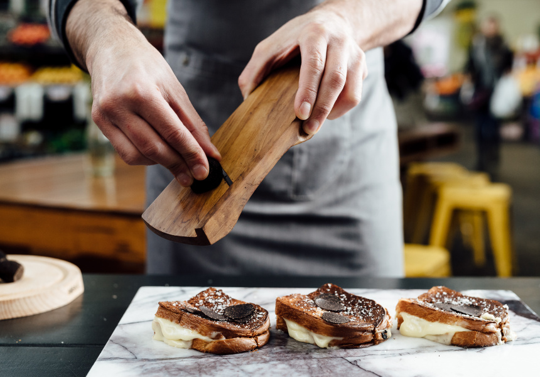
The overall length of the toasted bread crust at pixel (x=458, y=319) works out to 4 inches.
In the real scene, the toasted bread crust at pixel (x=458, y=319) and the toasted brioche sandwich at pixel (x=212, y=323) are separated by 9 inches, point to point.
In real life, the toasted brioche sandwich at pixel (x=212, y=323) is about 4 inches long.
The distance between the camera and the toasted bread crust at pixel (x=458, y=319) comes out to 29 inches.
